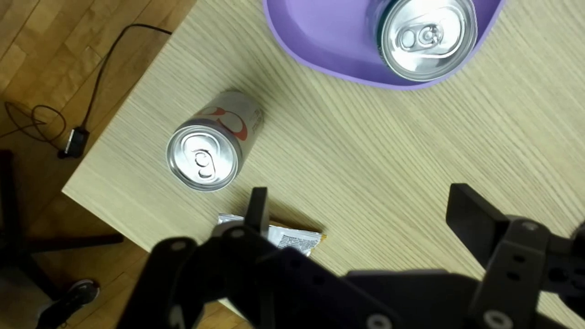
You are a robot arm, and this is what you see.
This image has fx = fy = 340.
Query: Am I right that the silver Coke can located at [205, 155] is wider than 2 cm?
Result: yes
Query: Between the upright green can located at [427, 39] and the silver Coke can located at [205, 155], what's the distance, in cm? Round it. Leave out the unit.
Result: 16
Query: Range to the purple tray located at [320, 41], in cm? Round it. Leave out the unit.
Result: 30
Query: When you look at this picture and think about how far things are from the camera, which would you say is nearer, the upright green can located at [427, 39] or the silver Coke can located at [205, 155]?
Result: upright green can
